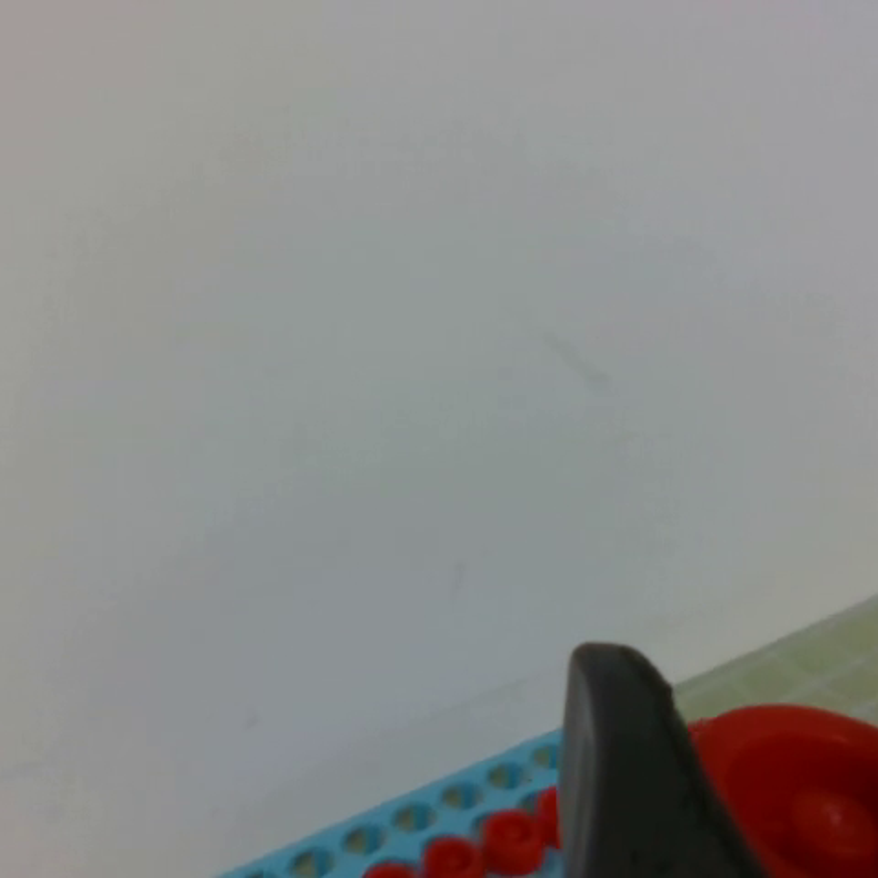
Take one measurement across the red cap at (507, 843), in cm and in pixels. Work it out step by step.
True size: about 2.9 cm
Edge pixels: (481, 843), (544, 843)
Size in pixels = 544 - 481 = 63 px
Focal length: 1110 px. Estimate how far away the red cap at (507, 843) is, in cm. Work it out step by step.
Depth = focal length * true size / size in pixels = 1110 * 2.9 / 63 = 51.1 cm
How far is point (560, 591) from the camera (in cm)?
71.5
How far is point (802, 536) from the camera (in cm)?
80.9
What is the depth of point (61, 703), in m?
0.576
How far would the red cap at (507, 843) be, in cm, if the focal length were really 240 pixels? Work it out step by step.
Depth = focal length * true size / size in pixels = 240 * 2.9 / 63 = 11.0 cm
